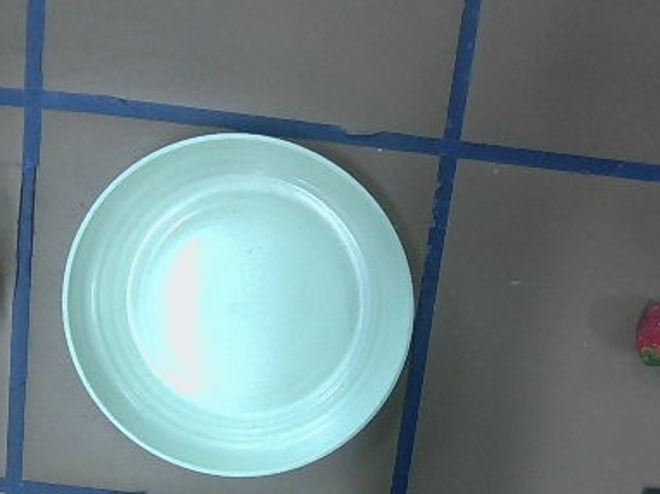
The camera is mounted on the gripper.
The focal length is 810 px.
To fit around the plate at (239, 289), the fingers should spread 195 mm.
